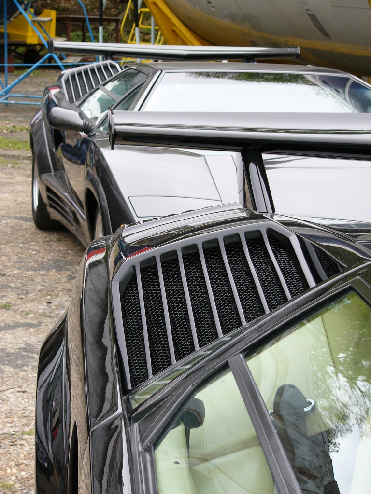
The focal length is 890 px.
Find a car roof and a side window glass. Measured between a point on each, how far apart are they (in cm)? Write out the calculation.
Car roof: at (245, 67), depth ~ 479.4 cm
Side window glass: at (121, 107), depth ~ 466.7 cm
Offset across the image ~ 69.6 cm
Depth offset = 479.4 - 466.7 = 12.7 cm
Distance = sqrt(offset across the image**2 + depth offset**2) = sqrt(69.6**2 + 12.7**2) = 70.7 cm
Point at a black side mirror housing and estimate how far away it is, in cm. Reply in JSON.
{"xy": [69, 121], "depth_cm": 437.4}
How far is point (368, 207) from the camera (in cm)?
365.8
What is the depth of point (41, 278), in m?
4.94
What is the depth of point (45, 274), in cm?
499.0
